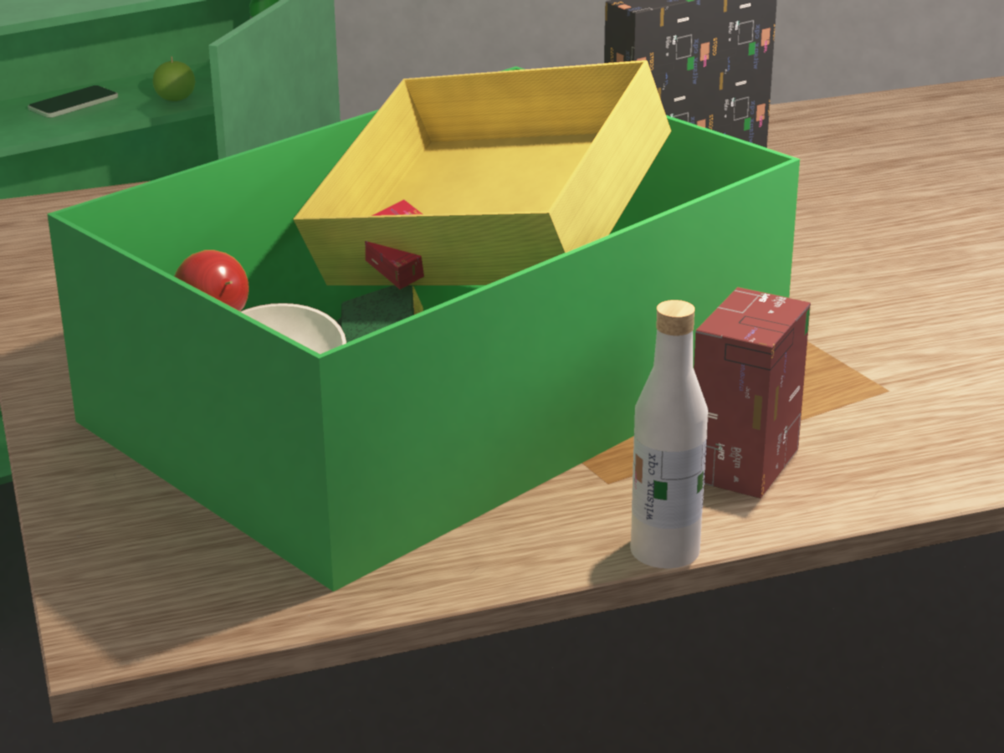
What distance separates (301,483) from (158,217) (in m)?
0.389

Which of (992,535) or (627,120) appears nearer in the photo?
(627,120)

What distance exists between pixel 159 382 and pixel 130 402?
0.222 feet

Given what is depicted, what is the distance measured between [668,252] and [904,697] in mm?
1208

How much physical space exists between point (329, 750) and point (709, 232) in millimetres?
1152

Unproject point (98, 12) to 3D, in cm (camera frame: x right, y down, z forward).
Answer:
(-65.6, -59.1, 289.6)

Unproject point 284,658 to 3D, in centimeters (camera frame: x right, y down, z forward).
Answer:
(-17.4, 22.5, 142.4)

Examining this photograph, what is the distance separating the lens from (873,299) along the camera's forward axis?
197.3cm

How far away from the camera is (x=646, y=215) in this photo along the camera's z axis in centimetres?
192.1

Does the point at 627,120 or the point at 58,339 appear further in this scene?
the point at 58,339

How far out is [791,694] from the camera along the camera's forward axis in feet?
8.587

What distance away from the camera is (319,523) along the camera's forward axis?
1.466m

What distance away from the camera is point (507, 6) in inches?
167.73

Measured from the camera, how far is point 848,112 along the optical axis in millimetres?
2501

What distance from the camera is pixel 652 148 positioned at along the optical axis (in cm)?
173.1

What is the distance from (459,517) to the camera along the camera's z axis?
1.568 meters

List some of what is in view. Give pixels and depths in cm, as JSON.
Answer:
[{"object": "bin", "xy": [488, 169], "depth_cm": 182.4}, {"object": "box", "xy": [751, 387], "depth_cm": 156.3}]

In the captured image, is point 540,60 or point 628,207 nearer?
point 628,207
